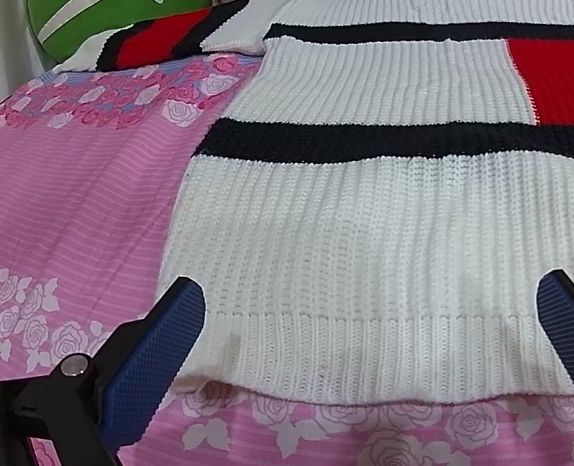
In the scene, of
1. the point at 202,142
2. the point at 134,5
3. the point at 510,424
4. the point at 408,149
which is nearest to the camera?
the point at 510,424

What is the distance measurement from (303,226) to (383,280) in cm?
5.2

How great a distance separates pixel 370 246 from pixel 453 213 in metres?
0.04

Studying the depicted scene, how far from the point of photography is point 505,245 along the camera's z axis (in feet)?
0.54

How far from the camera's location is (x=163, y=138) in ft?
1.01

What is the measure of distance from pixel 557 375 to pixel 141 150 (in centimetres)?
29.6

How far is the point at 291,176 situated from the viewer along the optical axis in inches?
9.14

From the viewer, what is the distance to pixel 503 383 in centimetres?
12.9

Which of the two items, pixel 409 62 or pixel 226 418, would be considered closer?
pixel 226 418

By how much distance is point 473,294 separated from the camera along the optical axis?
0.15m

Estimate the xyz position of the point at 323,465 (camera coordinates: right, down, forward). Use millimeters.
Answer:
(9, 85, 131)

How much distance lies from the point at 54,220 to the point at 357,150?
0.22 m

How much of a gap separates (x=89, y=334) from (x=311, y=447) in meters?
0.12

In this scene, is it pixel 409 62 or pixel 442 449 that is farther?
pixel 409 62

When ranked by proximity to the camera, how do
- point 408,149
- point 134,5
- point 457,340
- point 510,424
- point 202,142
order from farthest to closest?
1. point 134,5
2. point 202,142
3. point 408,149
4. point 457,340
5. point 510,424

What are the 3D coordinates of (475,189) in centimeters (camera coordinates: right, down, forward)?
(9.5, -2.0, 19.0)

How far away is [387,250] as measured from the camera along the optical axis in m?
0.18

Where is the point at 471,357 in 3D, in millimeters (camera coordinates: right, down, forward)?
(67, 50, 139)

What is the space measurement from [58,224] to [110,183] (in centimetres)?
5.0

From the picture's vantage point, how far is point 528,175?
0.18 metres

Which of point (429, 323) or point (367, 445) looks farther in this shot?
point (429, 323)

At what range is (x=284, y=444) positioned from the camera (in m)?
0.14

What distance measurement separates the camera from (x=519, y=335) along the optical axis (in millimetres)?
136
